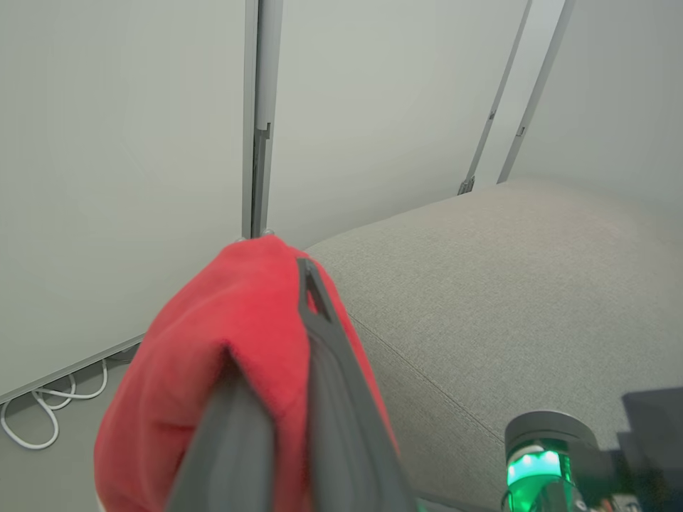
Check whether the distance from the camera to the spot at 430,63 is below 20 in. No.
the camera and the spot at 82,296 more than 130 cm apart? No.
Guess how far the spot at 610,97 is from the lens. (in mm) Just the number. 1133
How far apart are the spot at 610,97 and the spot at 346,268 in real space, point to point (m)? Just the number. 1.138
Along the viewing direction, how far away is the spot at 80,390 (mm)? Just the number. 648
